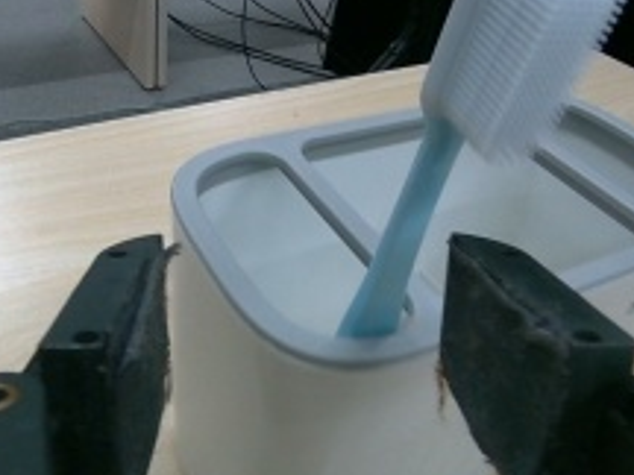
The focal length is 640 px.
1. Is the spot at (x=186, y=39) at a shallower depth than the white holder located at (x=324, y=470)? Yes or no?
No.
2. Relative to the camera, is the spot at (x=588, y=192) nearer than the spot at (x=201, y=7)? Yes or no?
Yes.
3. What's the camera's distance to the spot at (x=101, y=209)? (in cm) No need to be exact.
31 cm.
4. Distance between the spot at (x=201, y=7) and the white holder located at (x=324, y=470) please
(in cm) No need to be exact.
217 cm.
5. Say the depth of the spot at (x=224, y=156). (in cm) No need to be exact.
16 cm.
